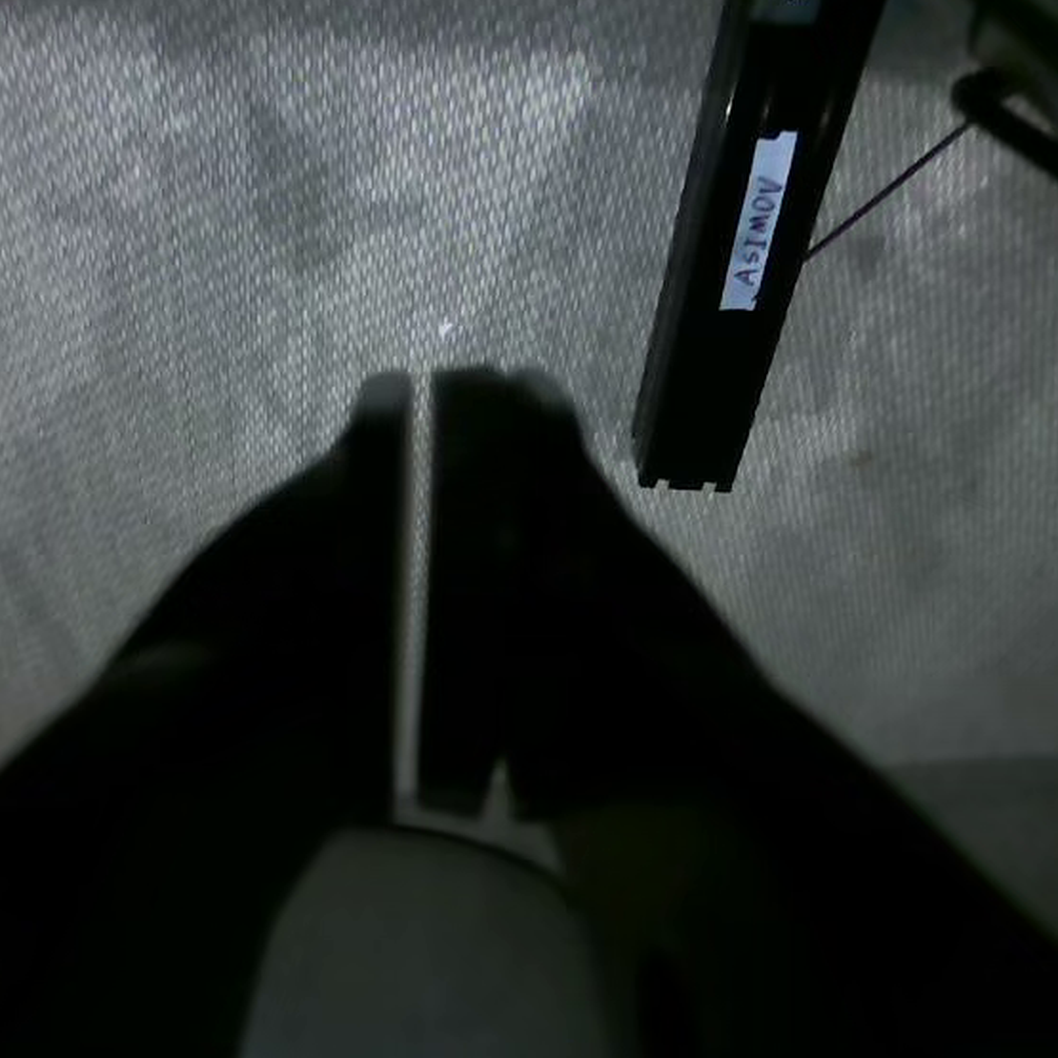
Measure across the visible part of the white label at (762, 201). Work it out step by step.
Actual size ≈ 9.9 cm
Opposite edges: (738, 309), (778, 135)
Size in pixels = √((778 - 738)² + (309 - 135)²) = 179 px
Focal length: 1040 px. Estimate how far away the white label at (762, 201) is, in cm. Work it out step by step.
Distance = focal length × actual size / size in pixels = 1040 × 9.9 / 179 = 57.5 cm
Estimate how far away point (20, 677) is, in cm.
91.2
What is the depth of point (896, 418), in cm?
71.3
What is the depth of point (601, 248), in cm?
63.7
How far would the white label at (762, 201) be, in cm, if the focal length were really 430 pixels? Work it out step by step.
Distance = focal length × actual size / size in pixels = 430 × 9.9 / 179 = 23.8 cm
